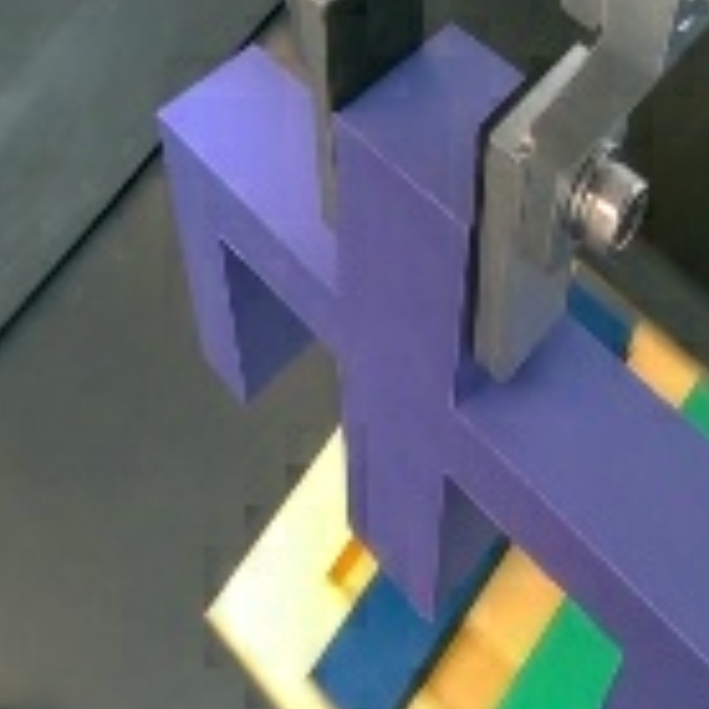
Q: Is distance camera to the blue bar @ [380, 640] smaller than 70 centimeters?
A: Yes
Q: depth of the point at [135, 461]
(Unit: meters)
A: 0.489 meters
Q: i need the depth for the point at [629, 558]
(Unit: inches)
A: 5.1 inches
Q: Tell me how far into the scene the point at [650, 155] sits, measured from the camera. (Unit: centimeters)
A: 45.9 centimeters
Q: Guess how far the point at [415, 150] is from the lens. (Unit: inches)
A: 5.2 inches
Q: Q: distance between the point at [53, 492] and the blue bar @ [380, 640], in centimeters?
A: 24.2 centimeters
